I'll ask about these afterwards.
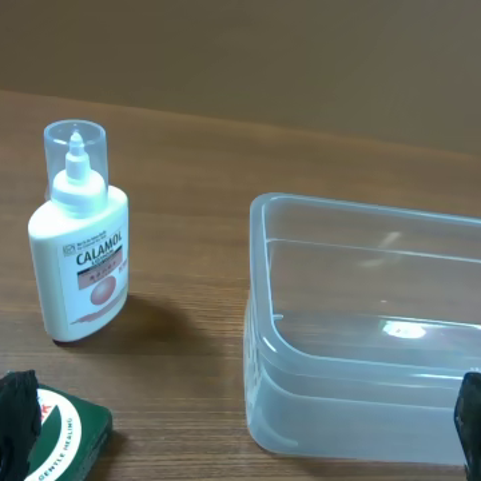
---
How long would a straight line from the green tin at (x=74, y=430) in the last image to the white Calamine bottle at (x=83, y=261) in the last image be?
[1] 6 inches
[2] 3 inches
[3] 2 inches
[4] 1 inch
[2] 3 inches
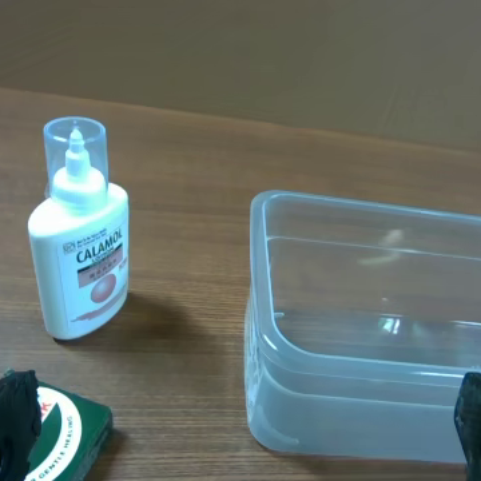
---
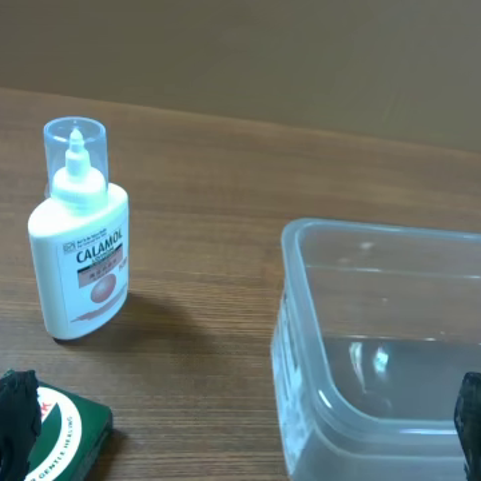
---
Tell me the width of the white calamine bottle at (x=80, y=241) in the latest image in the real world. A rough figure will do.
2 inches
